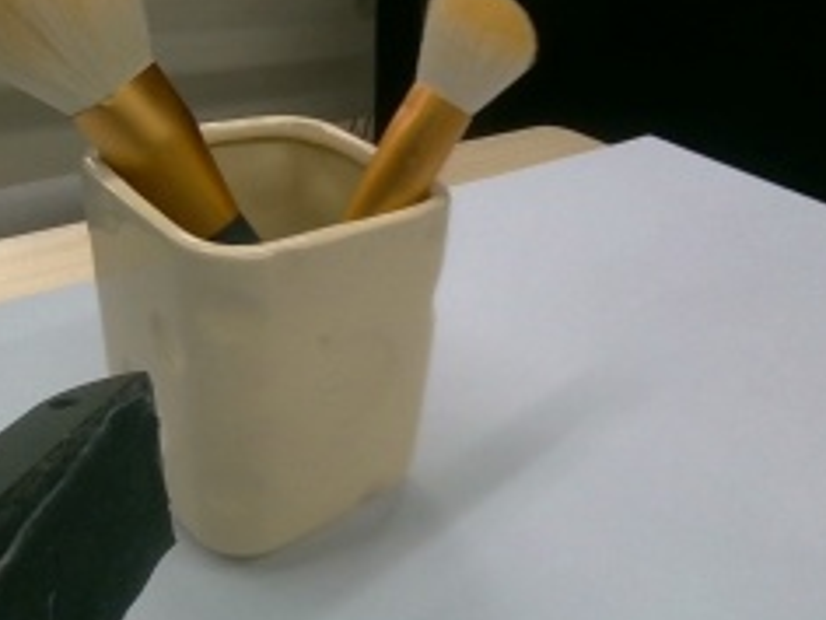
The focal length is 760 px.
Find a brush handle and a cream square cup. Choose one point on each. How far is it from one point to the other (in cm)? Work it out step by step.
Brush handle: at (428, 127), depth ≈ 20.2 cm
Cream square cup: at (274, 331), depth ≈ 18.4 cm
Difference across the image ≈ 6.6 cm
Depth difference = 20.2 − 18.4 = 1.8 cm
Total distance = √(difference across the image² + depth difference²) = √(6.6² + 1.8²) = 6.8 cm
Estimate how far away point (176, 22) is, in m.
1.42
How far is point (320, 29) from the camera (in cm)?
166.2
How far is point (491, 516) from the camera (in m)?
0.26
